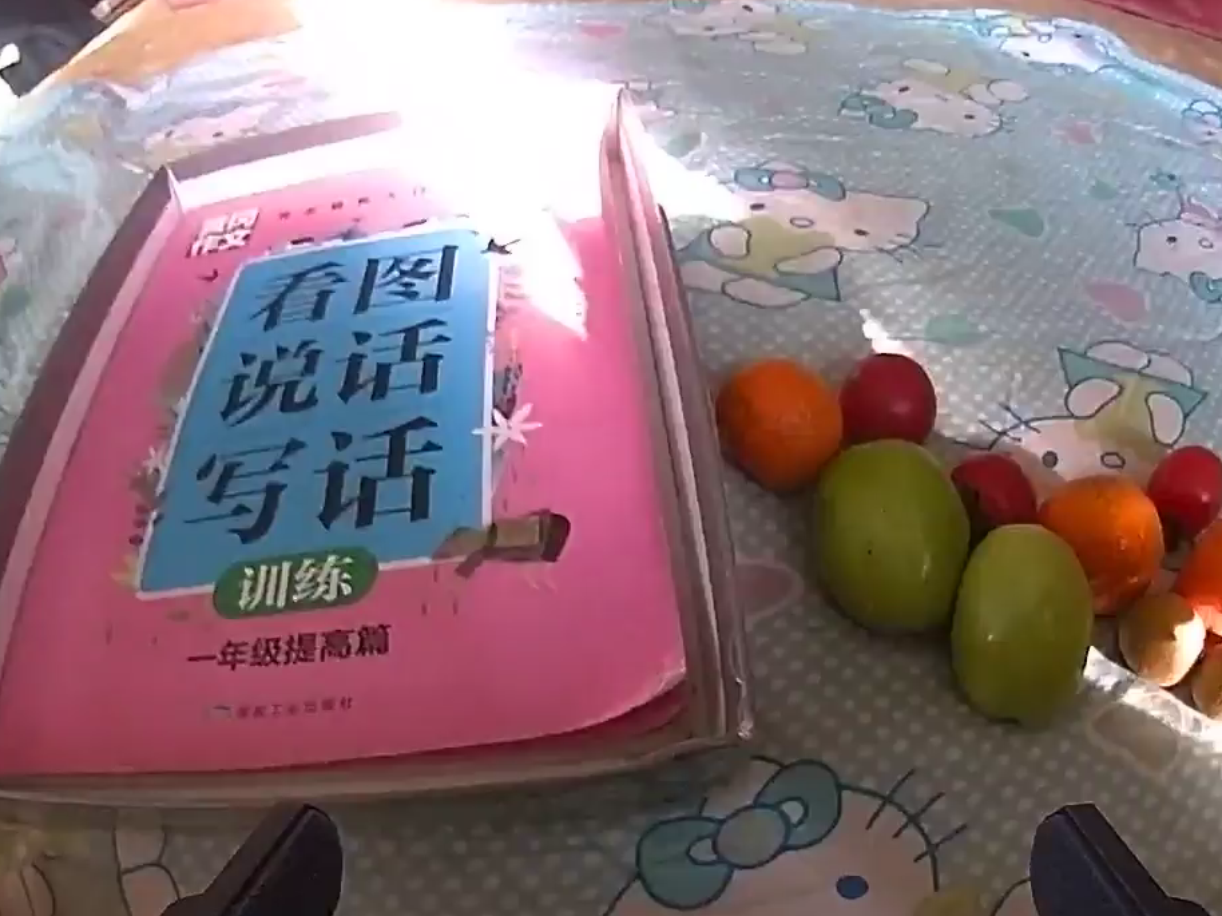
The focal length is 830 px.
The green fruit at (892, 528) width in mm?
41 millimetres
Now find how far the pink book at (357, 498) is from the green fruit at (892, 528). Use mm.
151 millimetres
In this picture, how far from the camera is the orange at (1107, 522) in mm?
211 millimetres
